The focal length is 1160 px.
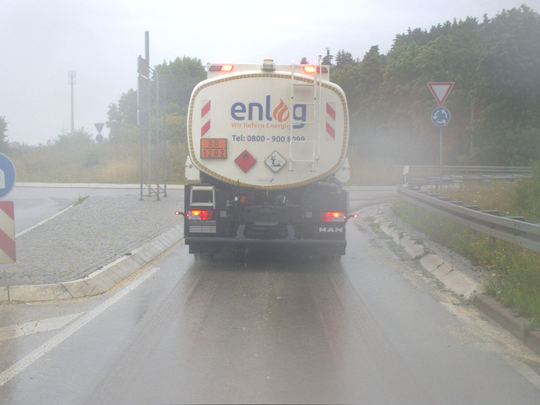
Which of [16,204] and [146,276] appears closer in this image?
[16,204]

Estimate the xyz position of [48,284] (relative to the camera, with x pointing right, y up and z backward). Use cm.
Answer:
(-264, -96, -1372)

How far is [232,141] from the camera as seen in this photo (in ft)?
55.2

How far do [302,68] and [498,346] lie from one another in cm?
726

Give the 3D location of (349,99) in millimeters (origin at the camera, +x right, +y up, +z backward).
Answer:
(1145, 1479, -16718)

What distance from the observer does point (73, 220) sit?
13.8 m

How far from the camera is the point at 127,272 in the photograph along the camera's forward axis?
45.7ft

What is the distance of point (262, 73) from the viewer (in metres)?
16.8

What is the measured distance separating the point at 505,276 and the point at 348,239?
8.16 ft

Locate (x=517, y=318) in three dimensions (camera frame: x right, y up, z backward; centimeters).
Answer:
(243, -112, -1137)

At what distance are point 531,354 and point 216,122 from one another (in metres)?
8.00

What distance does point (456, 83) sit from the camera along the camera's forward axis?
3568 cm

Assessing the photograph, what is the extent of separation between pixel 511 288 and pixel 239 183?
545 cm

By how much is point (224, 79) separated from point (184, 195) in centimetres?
178

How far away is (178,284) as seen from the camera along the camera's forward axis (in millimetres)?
14202

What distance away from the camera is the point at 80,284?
45.2 ft

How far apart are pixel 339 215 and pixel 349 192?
48cm

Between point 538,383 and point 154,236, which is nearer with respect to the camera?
point 538,383

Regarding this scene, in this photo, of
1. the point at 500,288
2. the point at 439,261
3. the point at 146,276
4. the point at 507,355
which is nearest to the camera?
the point at 507,355

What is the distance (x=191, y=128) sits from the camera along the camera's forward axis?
1684 cm

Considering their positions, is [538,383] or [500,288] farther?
[500,288]

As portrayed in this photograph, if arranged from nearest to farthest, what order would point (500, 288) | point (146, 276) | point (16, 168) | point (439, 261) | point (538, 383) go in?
point (538, 383) → point (500, 288) → point (16, 168) → point (146, 276) → point (439, 261)

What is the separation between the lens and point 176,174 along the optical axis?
662 inches
